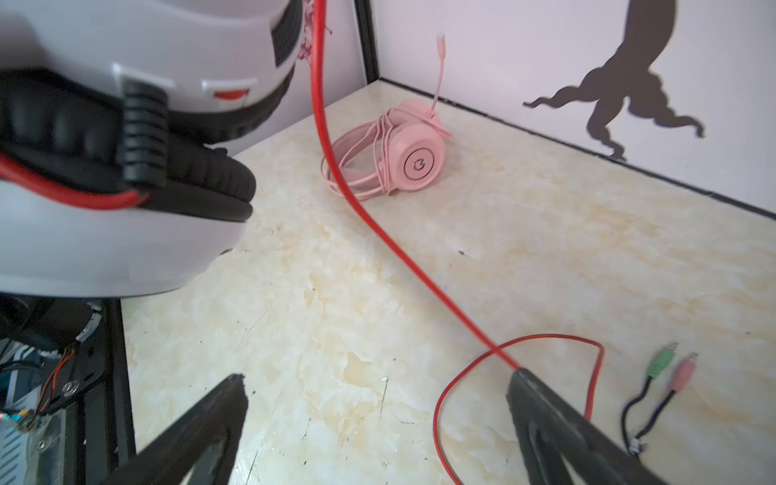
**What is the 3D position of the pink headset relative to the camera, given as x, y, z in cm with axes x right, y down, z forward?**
4.6, -13.4, 39.9

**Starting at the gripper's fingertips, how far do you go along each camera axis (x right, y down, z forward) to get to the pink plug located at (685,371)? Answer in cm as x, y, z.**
28.4, 7.1, 15.4

